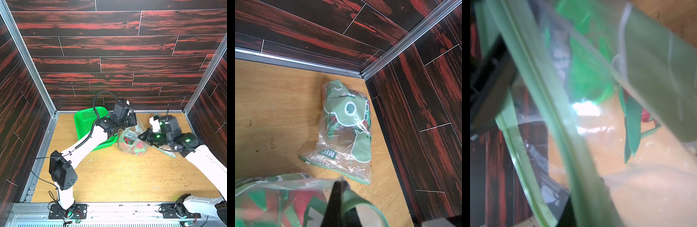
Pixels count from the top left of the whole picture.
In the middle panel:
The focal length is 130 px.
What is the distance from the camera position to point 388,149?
661mm

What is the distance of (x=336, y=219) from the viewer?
0.061 m

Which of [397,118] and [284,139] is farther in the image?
[397,118]

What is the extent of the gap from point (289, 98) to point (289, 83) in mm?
53

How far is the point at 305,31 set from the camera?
0.375 metres

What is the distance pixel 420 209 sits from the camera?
1.924 feet

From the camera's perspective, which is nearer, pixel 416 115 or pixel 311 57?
pixel 311 57

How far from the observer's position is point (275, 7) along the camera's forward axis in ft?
0.948

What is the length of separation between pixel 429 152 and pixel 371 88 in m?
0.390

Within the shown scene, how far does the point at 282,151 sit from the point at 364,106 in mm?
285

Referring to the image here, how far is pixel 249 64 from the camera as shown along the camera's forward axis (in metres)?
0.351

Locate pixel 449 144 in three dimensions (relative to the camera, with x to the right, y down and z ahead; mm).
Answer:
(369, 106, 500)

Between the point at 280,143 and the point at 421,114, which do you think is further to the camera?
the point at 421,114

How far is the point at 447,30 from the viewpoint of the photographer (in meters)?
0.489

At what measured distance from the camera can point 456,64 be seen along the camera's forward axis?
476 millimetres

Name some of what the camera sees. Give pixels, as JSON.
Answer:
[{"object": "dragon fruit", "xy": [298, 200]}]

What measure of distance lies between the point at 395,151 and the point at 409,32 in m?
0.497

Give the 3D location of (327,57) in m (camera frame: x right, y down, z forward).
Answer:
(-0.087, -0.216, 0.524)
